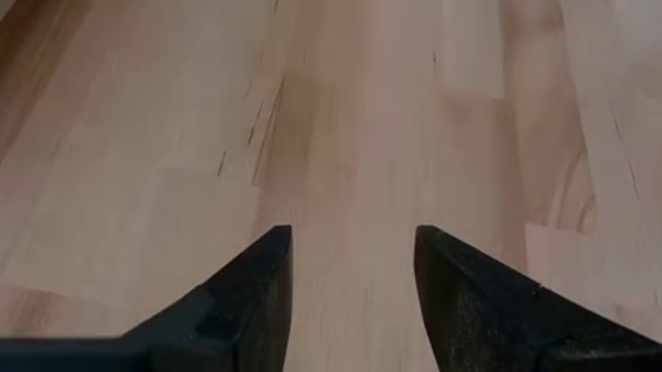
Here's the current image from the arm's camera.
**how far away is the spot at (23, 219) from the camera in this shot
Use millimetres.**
197 millimetres

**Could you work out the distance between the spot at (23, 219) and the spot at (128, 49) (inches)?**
3.9 inches

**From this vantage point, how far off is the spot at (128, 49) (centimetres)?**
24.5 centimetres

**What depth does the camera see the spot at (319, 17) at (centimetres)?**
28.6 centimetres

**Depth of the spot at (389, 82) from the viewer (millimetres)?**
276 millimetres

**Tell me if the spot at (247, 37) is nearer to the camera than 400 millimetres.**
yes

